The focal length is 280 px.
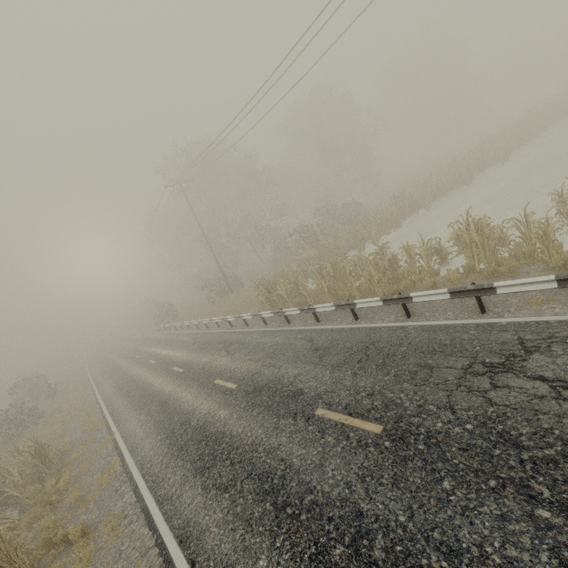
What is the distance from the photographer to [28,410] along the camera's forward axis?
20.7 meters

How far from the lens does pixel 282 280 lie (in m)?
14.9

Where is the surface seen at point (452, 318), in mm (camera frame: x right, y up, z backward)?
(4522, -919, -7637)

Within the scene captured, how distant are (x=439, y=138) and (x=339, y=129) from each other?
33.3 metres

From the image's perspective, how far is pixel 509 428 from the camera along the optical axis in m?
4.22

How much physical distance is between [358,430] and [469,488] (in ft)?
6.75

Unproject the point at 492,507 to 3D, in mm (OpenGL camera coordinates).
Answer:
(2576, -2763, -3516)

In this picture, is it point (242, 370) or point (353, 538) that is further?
point (242, 370)

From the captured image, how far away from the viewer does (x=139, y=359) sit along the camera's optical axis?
74.1 feet

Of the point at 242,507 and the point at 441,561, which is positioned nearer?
the point at 441,561

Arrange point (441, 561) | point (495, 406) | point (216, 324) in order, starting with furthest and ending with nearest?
point (216, 324), point (495, 406), point (441, 561)

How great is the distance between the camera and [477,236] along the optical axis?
8859 mm

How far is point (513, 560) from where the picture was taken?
9.97ft

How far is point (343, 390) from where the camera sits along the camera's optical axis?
6902 millimetres

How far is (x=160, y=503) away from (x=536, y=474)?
749cm

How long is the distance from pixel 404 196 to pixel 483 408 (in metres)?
19.3

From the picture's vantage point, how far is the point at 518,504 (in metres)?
3.41

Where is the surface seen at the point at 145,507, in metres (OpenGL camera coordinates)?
(-3.44, -5.52, -7.03)

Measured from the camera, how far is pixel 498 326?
6332 millimetres

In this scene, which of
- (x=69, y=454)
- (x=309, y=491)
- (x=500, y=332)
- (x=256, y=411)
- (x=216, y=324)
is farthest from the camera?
(x=216, y=324)

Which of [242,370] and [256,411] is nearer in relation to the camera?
[256,411]

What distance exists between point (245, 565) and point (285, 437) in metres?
2.30
